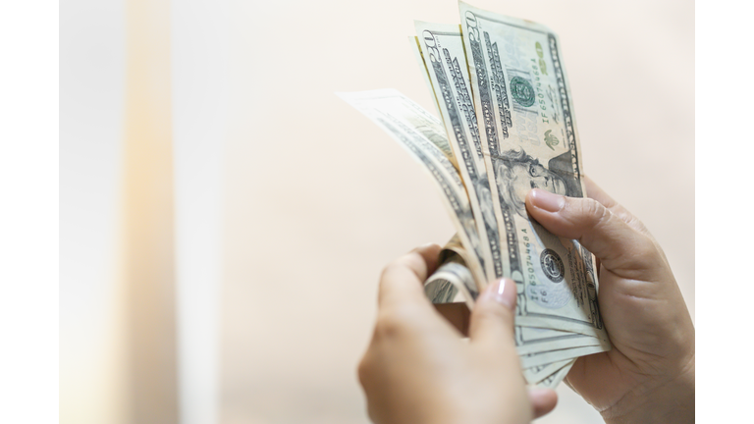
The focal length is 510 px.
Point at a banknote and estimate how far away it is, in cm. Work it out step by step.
Pixel: (464, 145)
Edge pixels: (420, 22), (547, 348)
Span in pixels = √((547 - 420)² + (348 - 22)²) = 350 px
Physical span ≈ 15.3 cm
Distance = focal length · physical span / span in pixels = 510 · 15.3 / 350 = 22.3 cm
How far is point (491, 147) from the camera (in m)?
0.226
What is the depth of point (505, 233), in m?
0.209
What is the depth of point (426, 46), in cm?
22.9
